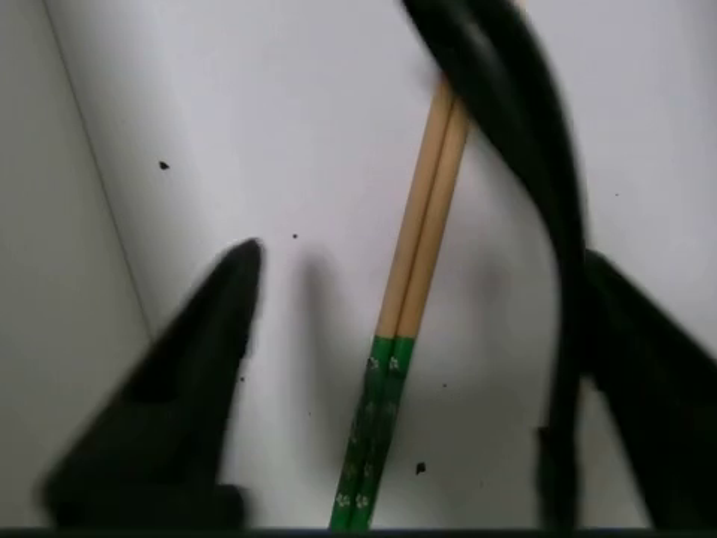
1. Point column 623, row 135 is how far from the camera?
approx. 13.7 centimeters
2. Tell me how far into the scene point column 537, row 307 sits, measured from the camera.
approx. 14.7 centimeters
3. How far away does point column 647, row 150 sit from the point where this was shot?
approx. 13.7 centimeters
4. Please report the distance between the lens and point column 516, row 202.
approx. 14.5 centimeters
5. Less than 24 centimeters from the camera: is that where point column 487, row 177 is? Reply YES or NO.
YES
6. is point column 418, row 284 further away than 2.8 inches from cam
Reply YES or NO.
YES
